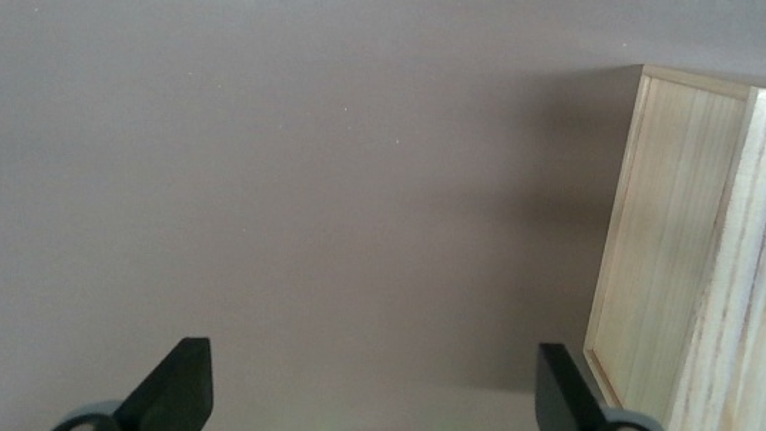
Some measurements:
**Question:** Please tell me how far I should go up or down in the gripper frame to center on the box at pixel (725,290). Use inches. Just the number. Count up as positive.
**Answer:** -2.1

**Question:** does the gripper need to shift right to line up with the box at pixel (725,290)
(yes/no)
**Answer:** Yes.

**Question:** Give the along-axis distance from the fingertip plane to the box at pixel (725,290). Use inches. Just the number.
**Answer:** 9.7

